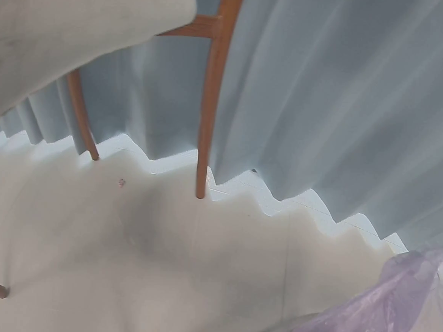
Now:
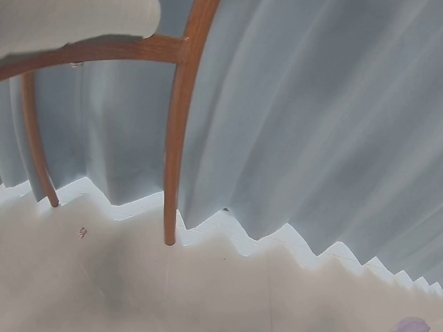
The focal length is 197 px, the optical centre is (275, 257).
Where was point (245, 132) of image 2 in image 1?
[275, 99]
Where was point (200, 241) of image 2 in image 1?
[227, 198]
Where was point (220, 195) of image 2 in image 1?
[248, 156]
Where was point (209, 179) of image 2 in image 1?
[240, 140]
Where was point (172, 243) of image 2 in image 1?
[202, 196]
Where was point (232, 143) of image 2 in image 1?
[262, 109]
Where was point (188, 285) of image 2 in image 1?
[213, 235]
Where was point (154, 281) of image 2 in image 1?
[183, 229]
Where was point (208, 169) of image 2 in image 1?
[239, 131]
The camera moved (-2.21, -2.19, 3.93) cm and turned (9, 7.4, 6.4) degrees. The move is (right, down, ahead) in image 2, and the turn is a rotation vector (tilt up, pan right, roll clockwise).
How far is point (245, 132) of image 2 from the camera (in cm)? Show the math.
Same point in image 1: (275, 99)
Lens distortion: too large to triangulate
Depth by eye ~ 32.3 cm
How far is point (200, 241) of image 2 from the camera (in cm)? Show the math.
Same point in image 1: (227, 198)
Lens distortion: small
With the camera's turn undone = (227, 198) rotated by (-9, -7.4, -6.4) degrees = (196, 236)
Shift in y = 236 - 241 = -5 px, too small to triangulate
Depth by eye ~ 48.1 cm
